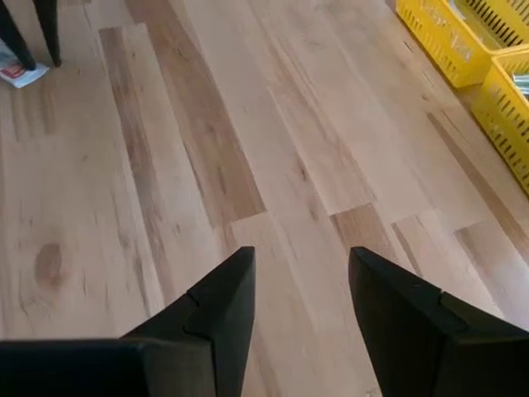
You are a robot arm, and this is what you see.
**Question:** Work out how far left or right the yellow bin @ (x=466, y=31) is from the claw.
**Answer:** 0.156 m to the right or so.

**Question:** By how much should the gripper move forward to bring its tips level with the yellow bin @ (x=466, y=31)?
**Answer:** About 0.247 m.

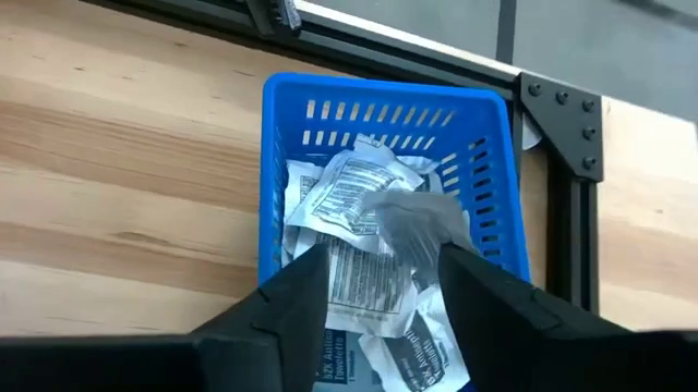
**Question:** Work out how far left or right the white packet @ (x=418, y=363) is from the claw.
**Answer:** 0.015 m to the right or so.

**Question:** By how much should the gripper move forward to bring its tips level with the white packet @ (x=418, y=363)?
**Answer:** About 0.018 m.

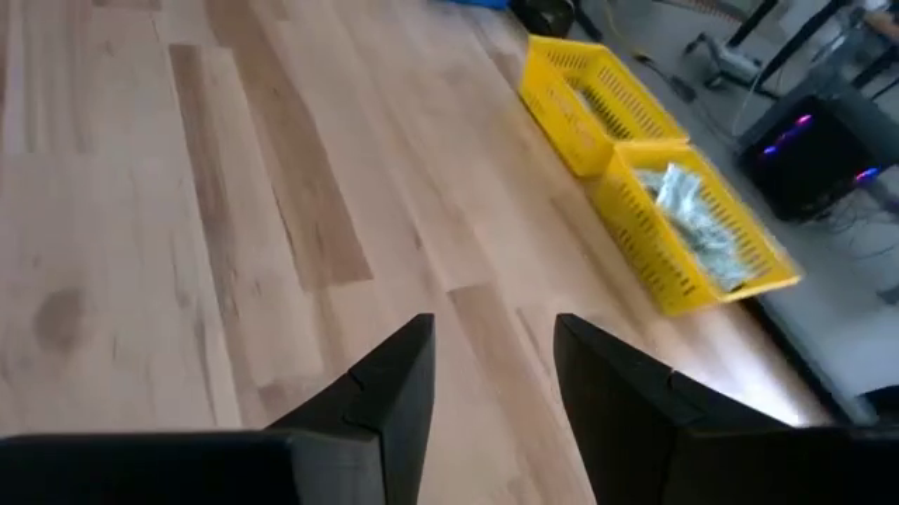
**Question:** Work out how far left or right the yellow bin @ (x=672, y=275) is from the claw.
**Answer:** 0.151 m to the right or so.

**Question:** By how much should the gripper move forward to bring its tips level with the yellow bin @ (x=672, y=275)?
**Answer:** About 0.225 m.

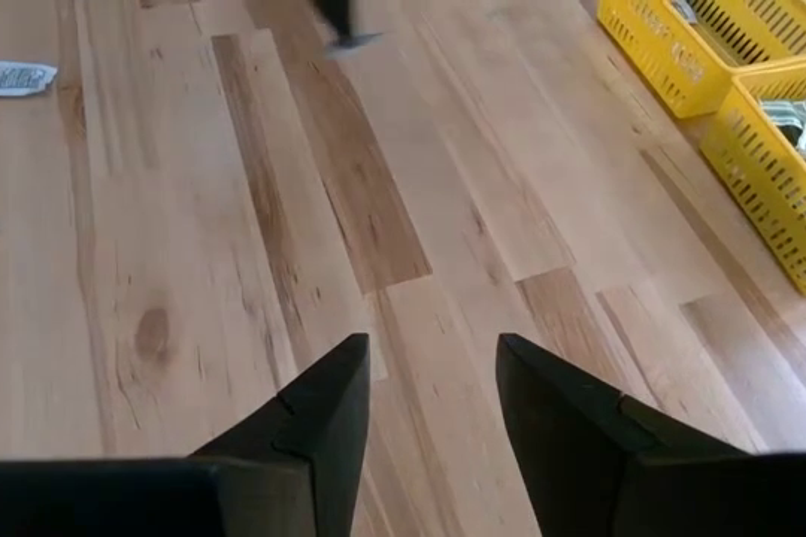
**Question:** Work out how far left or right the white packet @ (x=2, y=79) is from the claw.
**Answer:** 0.270 m to the left or so.

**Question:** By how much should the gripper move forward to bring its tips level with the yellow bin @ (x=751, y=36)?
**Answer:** About 0.328 m.

